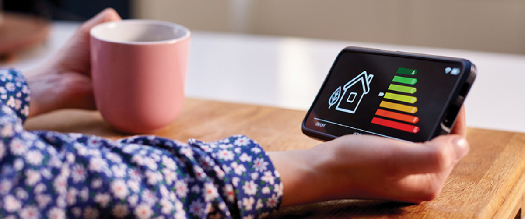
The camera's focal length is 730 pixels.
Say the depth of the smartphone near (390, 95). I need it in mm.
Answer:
573 millimeters.
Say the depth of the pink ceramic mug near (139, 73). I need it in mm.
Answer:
656 millimeters.
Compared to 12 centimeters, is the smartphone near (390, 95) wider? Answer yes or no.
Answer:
No.
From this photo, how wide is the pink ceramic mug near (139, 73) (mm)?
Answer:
87 millimeters.
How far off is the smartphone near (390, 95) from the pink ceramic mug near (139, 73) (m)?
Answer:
0.229 meters.
